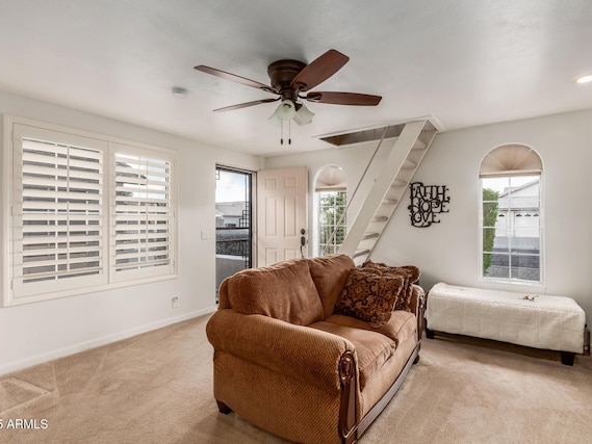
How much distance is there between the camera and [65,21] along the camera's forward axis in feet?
6.13

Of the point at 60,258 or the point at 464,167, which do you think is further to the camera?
the point at 464,167

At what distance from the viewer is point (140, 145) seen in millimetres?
3881

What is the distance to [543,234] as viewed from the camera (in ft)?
11.3

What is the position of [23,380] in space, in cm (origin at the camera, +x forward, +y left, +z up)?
(279, 222, -129)

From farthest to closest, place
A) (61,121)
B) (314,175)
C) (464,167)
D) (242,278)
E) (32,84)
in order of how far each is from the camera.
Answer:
(314,175) > (464,167) > (61,121) > (32,84) > (242,278)

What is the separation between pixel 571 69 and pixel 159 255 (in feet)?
14.2

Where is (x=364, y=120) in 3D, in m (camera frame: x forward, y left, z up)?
(3.60, -0.75, 1.11)

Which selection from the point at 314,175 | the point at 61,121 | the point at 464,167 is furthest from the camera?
the point at 314,175

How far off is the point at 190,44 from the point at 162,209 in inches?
96.4

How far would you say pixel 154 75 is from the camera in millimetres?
2524

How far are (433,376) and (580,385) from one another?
111cm

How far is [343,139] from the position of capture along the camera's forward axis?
468 centimetres

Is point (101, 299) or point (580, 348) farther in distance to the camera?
point (101, 299)

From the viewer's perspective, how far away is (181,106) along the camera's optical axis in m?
3.19

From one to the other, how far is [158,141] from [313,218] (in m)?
2.39

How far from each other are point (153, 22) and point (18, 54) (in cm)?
112

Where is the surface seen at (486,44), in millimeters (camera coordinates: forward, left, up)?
(2018, -1181, 1102)

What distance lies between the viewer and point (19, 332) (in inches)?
118

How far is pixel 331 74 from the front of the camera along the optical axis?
1.95 meters

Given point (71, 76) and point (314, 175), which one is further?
point (314, 175)

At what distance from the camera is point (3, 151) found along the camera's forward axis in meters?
2.91

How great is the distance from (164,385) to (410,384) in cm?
196
